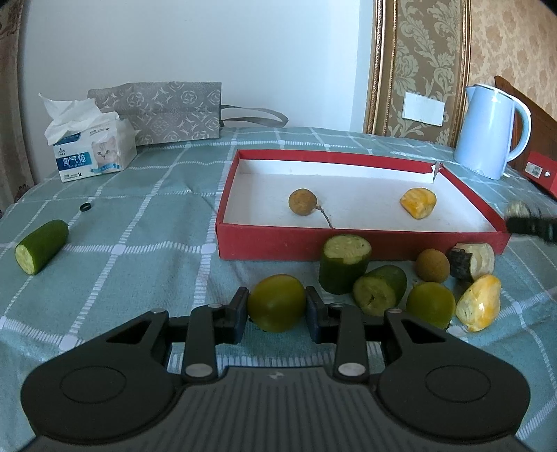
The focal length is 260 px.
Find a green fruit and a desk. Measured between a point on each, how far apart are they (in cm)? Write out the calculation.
Green fruit: at (276, 302), depth ≈ 12.9 cm
Desk: at (139, 216), depth ≈ 25.0 cm
Difference across the image ≈ 15.5 cm
Depth difference = 25.0 − 12.9 = 12.1 cm
Total distance = √(difference across the image² + depth difference²) = √(15.5² + 12.1²) = 19.7 cm
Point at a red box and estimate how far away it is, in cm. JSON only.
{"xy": [400, 246], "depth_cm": 19.6}
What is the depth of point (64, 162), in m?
0.31
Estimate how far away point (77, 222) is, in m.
0.23
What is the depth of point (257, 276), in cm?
19.0
